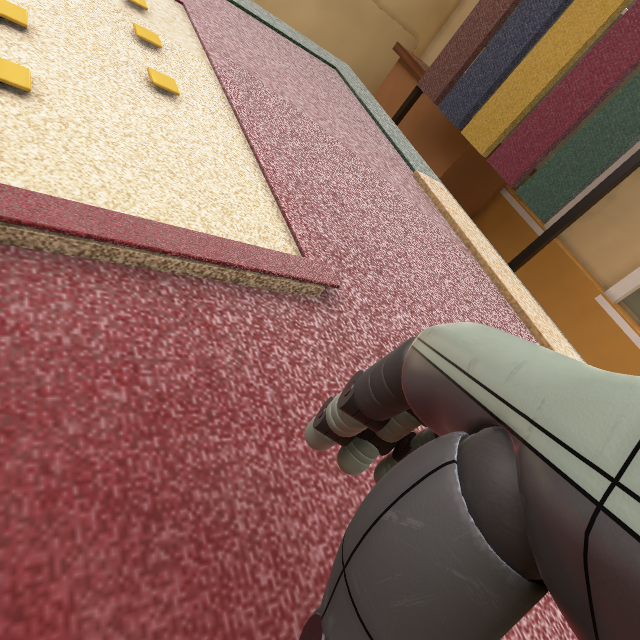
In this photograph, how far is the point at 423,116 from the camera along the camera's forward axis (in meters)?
2.68

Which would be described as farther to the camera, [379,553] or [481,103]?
[481,103]

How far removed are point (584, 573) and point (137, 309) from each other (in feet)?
1.21

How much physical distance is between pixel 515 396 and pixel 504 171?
207.8 centimetres

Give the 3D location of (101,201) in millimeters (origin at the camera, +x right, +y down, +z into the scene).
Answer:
(-197, -107, 408)

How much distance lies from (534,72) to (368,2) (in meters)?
1.80

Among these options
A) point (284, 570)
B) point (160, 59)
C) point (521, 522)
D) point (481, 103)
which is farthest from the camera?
point (481, 103)

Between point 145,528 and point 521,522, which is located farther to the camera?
point 145,528

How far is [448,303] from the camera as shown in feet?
2.58

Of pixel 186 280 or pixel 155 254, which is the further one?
pixel 186 280

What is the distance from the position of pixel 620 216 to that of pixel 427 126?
117.9cm

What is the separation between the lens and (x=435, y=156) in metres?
2.59

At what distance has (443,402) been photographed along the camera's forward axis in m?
0.12

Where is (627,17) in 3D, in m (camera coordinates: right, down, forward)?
(1.105, -1.087, 1.622)

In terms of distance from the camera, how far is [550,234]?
175.2cm

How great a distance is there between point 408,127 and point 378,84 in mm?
1142

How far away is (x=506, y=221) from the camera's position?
9.185 ft

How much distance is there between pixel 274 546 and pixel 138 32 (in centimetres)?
73.2

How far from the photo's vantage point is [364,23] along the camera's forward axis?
3216 mm

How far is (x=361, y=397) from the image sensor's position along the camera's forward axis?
0.609 feet

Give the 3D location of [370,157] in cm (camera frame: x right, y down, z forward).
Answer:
(12.3, -39.5, 109.8)

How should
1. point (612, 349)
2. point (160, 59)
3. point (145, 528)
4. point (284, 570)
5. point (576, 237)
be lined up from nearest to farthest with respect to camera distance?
point (145, 528), point (284, 570), point (160, 59), point (612, 349), point (576, 237)

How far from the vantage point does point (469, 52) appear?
6.915 ft
